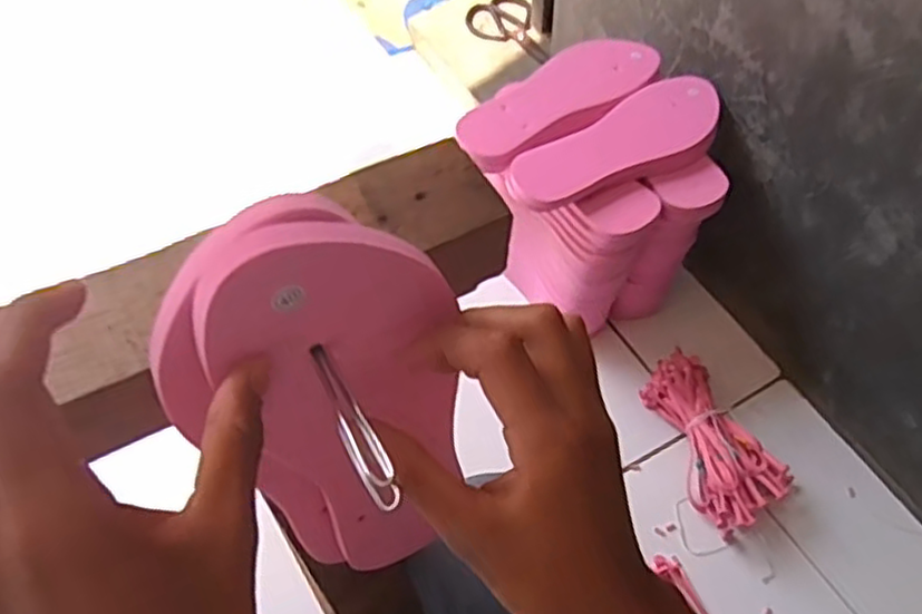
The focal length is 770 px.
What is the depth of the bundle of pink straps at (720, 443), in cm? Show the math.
Edges: (652, 372), (765, 510)
Physical span ≈ 20.2 cm
Apparent span = √((765 - 652)² + (510 - 372)²) = 178 px
Depth = focal length × physical span / apparent span = 770 × 20.2 / 178 = 87.4 cm
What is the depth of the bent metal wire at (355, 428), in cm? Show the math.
Edges: (313, 346), (395, 510)
Physical span ≈ 6.3 cm
Apparent span = √((395 - 313)² + (510 - 346)²) = 183 px
Depth = focal length × physical span / apparent span = 770 × 6.3 / 183 = 26.5 cm
